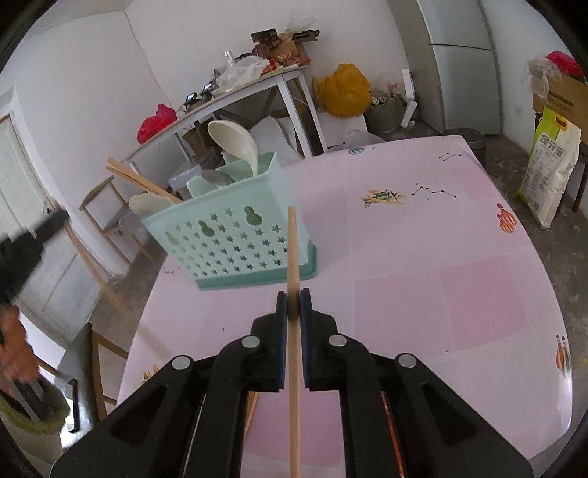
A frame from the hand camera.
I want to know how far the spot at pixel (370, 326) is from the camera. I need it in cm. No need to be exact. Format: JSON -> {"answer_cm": 20}
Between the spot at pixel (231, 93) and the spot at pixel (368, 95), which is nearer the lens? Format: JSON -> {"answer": "spot at pixel (231, 93)"}
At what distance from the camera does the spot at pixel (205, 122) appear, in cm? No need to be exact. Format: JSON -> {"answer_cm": 172}
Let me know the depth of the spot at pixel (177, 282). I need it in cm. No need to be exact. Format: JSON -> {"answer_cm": 35}
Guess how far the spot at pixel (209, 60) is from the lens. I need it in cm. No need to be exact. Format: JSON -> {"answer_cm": 156}
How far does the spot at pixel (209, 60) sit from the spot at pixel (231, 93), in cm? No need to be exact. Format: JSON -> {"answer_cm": 151}
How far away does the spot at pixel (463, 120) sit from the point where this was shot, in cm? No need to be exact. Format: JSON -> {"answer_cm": 112}
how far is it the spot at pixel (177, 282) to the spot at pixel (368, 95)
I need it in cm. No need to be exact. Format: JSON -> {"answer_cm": 171}
